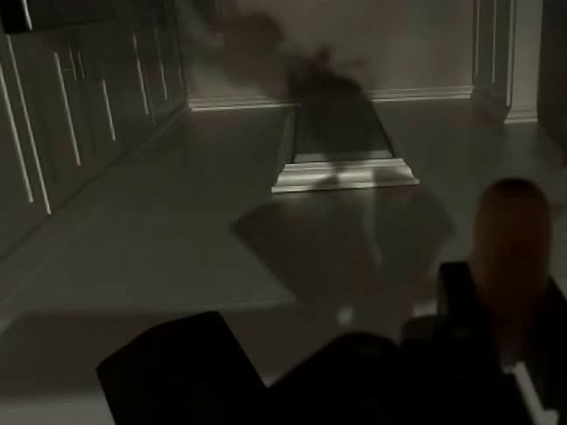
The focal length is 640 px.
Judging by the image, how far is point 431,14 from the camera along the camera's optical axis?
4.327m

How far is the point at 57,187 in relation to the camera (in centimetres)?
222.0

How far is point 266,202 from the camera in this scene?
7.746 ft

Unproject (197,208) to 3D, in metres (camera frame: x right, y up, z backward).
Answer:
(-0.294, 0.009, -2.344)

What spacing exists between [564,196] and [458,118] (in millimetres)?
1577

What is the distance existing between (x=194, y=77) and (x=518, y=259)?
447.3 centimetres

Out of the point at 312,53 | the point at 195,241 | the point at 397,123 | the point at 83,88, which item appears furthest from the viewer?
the point at 312,53

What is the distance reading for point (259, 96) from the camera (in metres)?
4.500

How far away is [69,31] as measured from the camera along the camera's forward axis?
2478 millimetres

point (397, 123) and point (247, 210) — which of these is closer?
point (247, 210)

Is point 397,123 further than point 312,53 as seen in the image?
No

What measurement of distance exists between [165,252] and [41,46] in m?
0.819

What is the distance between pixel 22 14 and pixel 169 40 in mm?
2158

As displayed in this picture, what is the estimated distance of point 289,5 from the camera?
4345mm

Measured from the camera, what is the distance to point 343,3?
432.8 centimetres

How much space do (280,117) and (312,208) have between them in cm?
184.4

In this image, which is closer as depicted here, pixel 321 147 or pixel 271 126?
pixel 321 147

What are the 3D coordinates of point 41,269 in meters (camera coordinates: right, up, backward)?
(-0.654, -0.161, -1.887)

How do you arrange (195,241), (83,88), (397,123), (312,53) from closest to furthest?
(195,241) → (83,88) → (397,123) → (312,53)

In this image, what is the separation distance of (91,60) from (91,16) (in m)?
0.162

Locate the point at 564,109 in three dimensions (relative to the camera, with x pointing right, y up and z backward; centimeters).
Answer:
(167.5, 61.8, -367.5)

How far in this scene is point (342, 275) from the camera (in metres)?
1.697

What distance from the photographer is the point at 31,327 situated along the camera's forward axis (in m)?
1.550
